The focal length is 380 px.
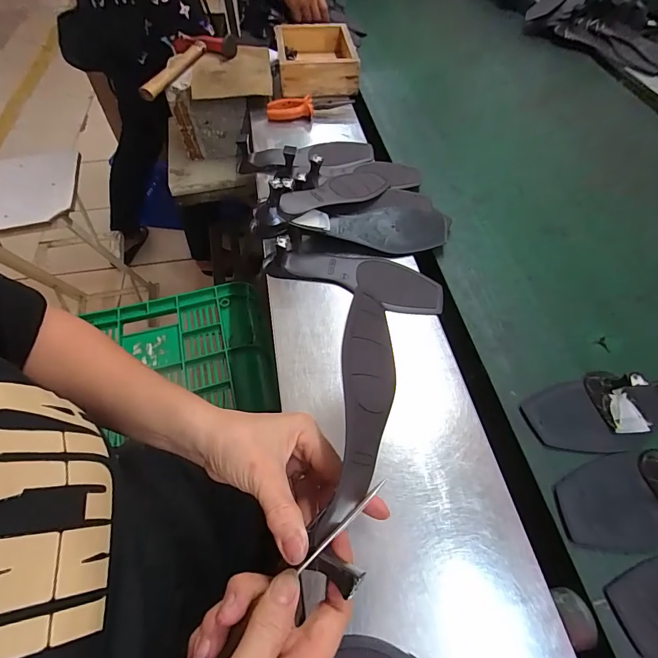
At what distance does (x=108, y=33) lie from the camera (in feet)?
2.853

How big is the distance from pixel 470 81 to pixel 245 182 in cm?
54.7

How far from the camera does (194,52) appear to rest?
0.780 meters

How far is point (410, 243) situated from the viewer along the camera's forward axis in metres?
0.520

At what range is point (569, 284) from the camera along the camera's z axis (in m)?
0.516

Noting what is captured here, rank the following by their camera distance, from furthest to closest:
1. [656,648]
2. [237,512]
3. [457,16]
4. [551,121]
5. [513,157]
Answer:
[457,16] > [551,121] > [513,157] > [237,512] > [656,648]

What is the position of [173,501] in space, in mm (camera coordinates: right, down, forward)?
(-136, 152, 337)

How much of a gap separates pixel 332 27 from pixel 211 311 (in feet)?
2.146

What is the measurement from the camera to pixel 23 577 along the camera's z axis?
168mm

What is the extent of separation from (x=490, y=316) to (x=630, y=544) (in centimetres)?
25.9

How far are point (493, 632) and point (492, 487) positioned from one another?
4.22 inches

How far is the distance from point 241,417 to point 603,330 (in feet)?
1.478

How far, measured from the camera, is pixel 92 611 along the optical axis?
185mm

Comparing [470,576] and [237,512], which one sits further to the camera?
[237,512]

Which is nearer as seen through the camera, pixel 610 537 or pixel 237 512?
pixel 610 537

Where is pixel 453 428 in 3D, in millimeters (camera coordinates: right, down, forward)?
(125, 100, 384)

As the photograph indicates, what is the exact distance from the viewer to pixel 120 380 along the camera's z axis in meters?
0.307

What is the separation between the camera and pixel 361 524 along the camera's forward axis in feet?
1.102

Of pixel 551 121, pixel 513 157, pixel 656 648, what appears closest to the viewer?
pixel 656 648

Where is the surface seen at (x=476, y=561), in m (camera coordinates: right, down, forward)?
(0.124, 0.195, 0.321)

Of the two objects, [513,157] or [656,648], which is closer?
[656,648]

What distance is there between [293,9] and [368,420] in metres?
1.010

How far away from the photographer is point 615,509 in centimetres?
35.8
